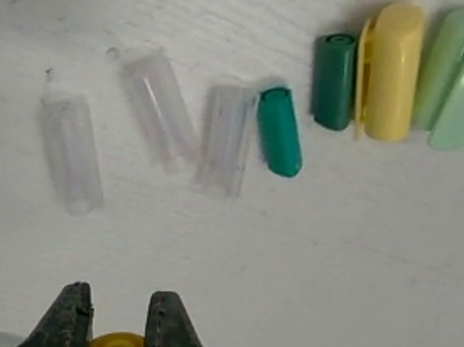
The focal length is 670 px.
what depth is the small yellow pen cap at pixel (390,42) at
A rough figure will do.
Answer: It's 20 centimeters away.
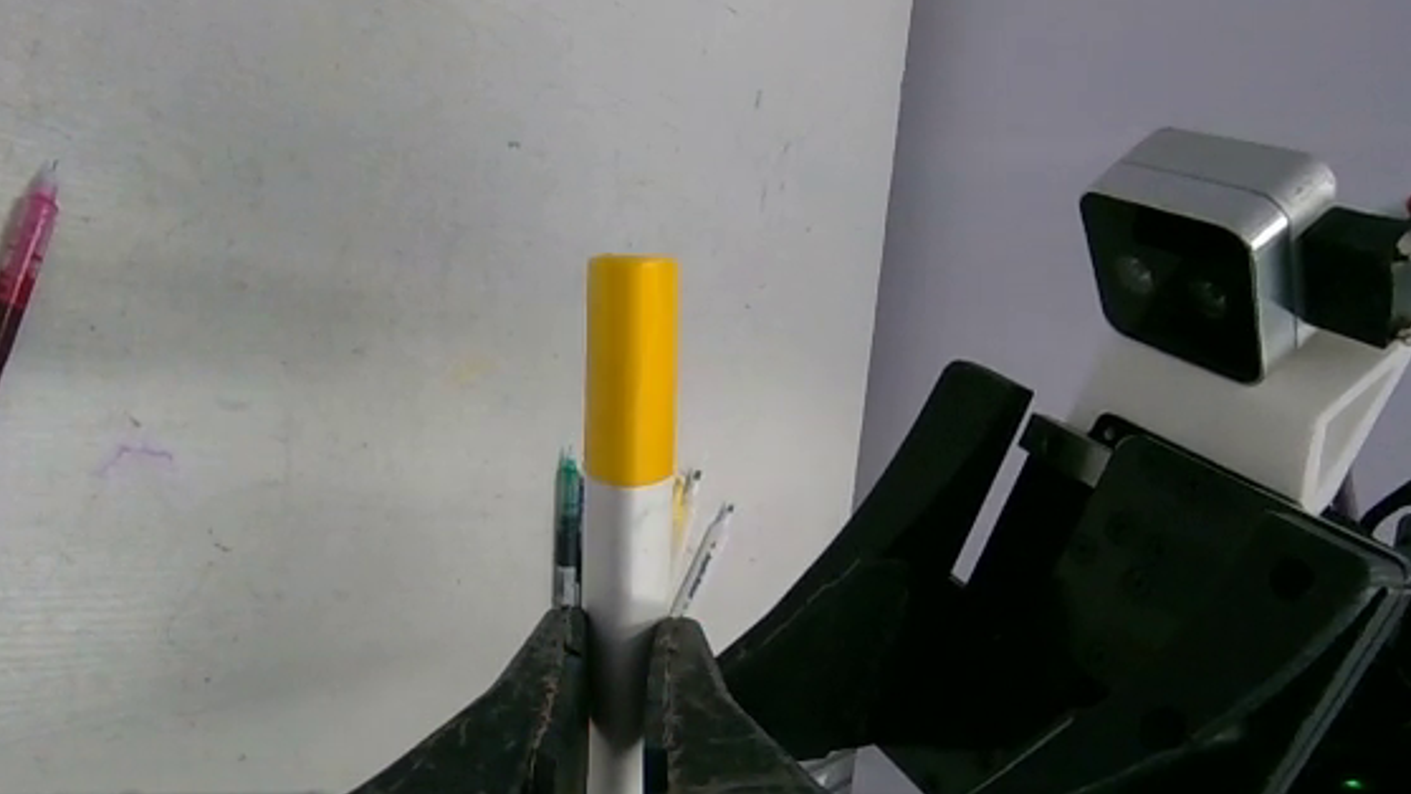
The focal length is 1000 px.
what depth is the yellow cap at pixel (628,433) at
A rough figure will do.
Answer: It's 13 centimeters away.
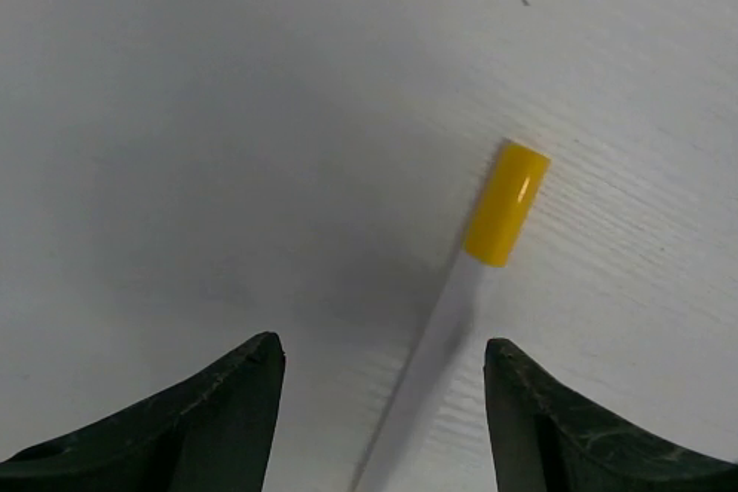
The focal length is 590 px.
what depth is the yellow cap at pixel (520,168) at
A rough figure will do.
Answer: It's 15 centimeters away.
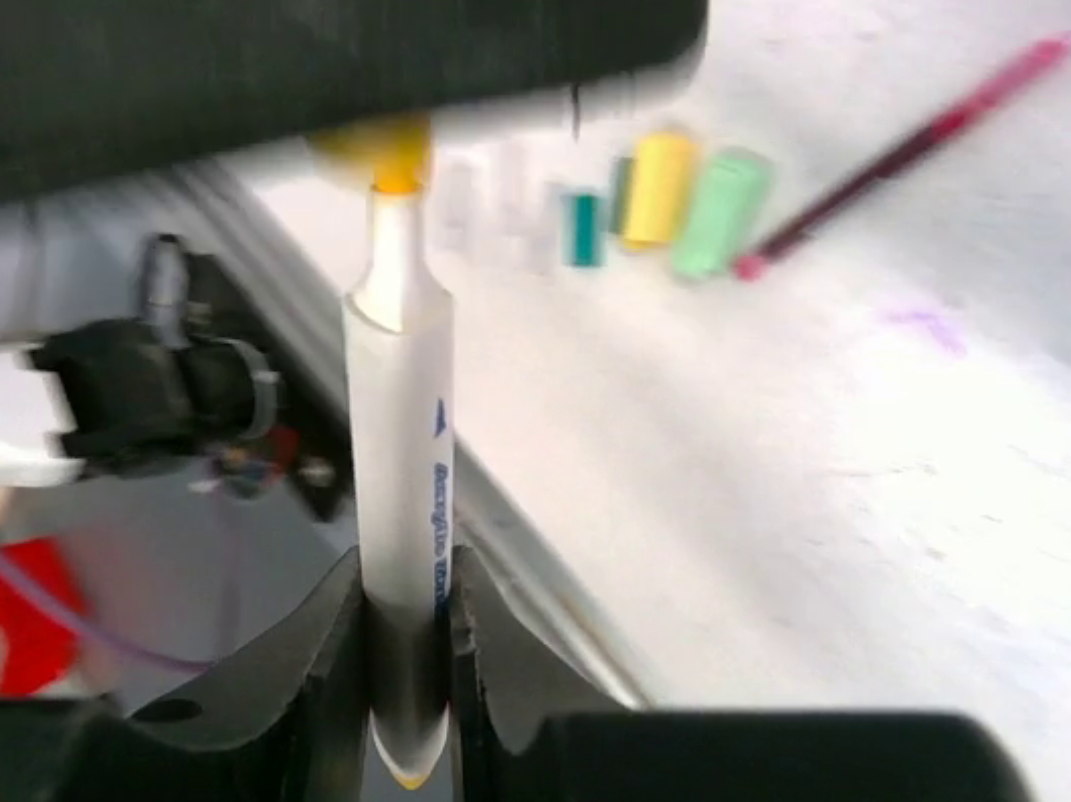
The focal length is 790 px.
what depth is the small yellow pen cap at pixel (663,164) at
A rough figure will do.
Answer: It's 30 centimeters away.
